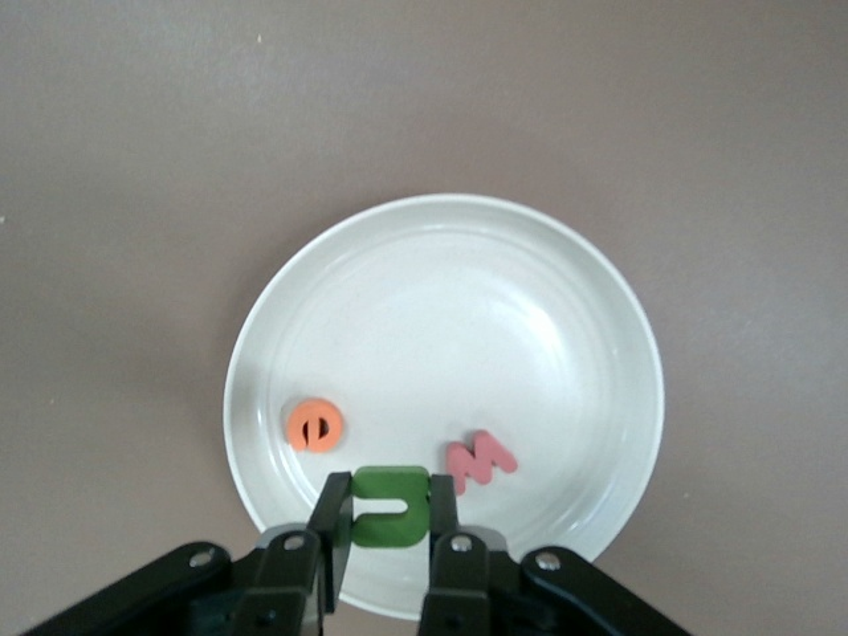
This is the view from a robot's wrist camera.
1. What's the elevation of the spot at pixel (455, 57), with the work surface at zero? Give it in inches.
0.0
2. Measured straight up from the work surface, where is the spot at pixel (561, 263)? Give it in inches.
0.6
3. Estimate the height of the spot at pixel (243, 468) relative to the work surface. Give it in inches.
0.9
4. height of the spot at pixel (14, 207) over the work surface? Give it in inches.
0.0
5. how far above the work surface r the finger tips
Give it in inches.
3.6
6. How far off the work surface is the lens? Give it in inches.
9.7
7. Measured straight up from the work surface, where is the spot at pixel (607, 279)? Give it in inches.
0.9
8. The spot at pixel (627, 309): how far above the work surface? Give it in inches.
0.9
